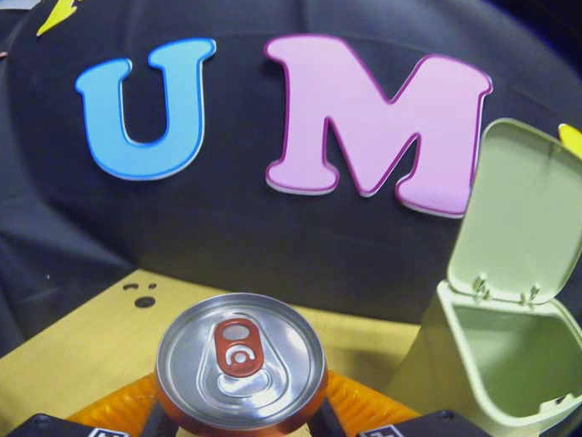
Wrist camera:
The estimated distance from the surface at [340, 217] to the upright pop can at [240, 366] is 0.39 metres.
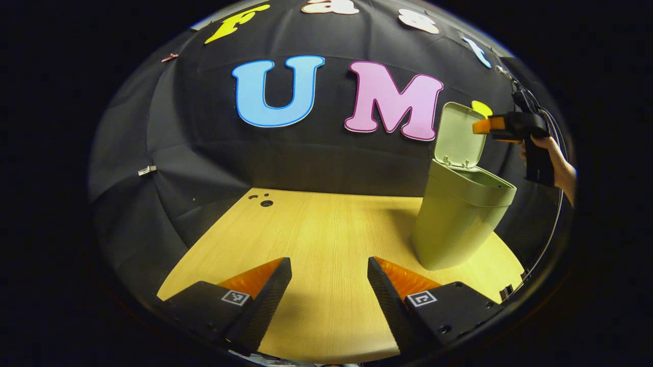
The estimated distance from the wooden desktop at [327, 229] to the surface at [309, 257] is 0.14 metres.
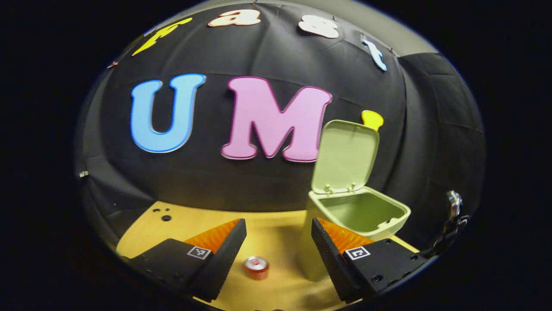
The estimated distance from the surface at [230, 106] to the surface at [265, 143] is 0.18 metres.
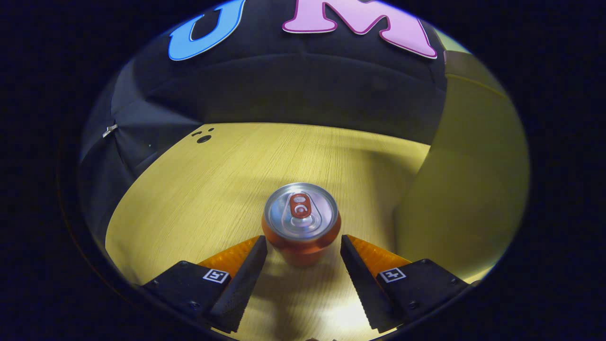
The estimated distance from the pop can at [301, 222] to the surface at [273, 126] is 0.41 metres.
